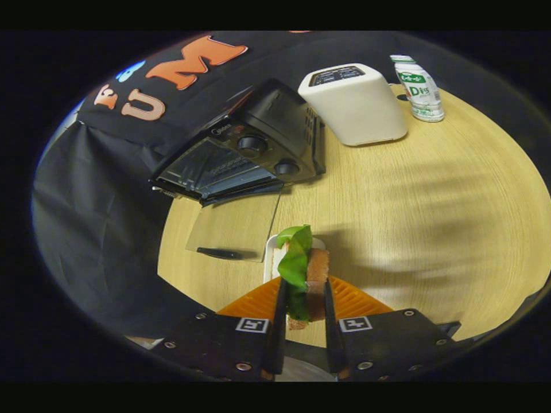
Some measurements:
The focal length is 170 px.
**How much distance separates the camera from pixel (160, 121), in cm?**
72.2 cm.

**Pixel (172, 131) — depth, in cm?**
81.4 cm.

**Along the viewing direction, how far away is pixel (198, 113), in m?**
0.652 m.

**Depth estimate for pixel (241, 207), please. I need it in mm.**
373 mm.

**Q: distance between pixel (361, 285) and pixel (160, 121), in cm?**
117.5 cm.

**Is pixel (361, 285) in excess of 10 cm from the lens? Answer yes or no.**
Yes.

